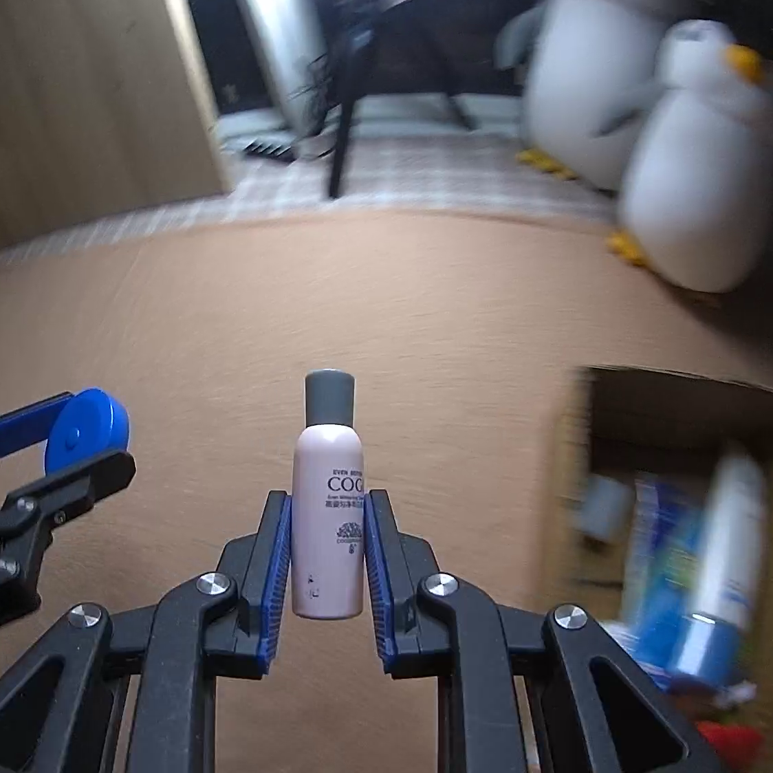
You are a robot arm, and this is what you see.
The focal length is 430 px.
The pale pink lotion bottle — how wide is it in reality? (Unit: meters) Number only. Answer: 0.019
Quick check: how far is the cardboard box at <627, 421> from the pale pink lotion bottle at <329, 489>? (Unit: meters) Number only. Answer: 0.169
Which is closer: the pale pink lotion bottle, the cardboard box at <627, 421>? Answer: pale pink lotion bottle
